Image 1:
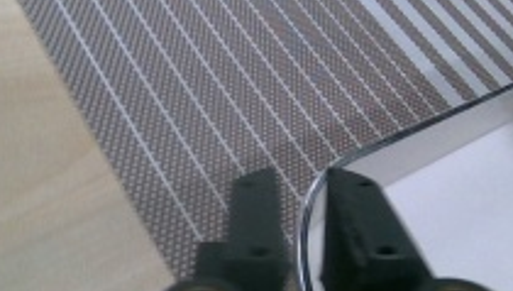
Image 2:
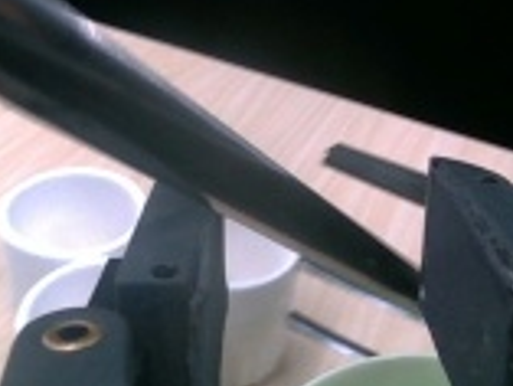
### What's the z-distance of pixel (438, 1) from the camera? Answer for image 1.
11.5 in

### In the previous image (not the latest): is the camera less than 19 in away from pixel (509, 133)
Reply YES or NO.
YES

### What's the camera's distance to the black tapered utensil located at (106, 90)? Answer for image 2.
2.6 in

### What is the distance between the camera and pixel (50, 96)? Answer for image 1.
6.3 in

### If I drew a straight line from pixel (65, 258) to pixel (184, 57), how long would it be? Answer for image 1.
3.5 in

